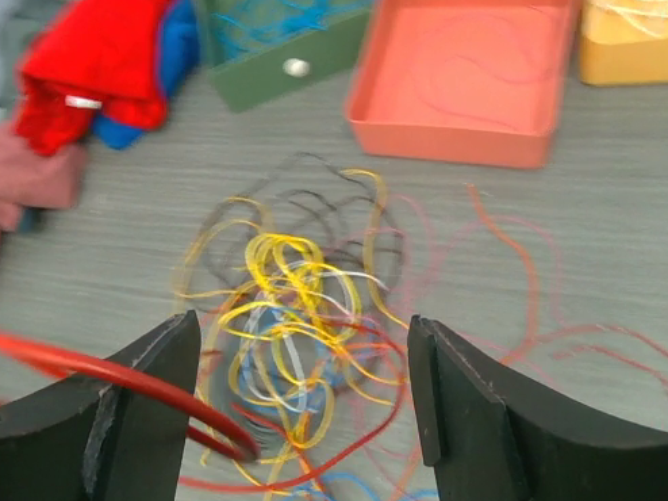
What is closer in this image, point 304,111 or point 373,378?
point 373,378

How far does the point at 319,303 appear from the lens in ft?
1.612

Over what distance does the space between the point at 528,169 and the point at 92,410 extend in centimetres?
47.2

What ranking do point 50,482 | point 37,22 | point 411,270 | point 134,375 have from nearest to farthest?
point 50,482
point 134,375
point 411,270
point 37,22

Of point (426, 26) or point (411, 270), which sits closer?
point (411, 270)

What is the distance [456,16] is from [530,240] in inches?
10.65

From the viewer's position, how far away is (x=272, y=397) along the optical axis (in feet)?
1.545

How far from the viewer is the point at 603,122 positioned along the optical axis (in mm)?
486

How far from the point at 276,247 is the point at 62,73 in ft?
1.047

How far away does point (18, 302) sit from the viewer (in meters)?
0.599

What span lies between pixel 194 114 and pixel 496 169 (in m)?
0.357

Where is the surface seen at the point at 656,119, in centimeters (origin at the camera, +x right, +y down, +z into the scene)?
(28.3, -11.4, 47.4)

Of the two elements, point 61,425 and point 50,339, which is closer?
point 61,425

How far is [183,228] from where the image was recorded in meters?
0.573

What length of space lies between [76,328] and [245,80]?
1.064 ft

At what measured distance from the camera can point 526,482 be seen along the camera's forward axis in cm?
7.5

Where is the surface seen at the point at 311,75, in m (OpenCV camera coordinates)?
(-0.025, -0.192, 0.587)

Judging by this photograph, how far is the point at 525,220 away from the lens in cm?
47.1

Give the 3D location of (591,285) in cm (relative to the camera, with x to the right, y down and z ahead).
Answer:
(21.0, 2.8, 43.5)

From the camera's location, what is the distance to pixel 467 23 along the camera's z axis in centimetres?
57.1

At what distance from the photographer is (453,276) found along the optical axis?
46.9 cm

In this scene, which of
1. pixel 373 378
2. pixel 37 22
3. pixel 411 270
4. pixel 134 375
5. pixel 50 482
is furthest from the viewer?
pixel 37 22

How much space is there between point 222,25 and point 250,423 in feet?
1.589
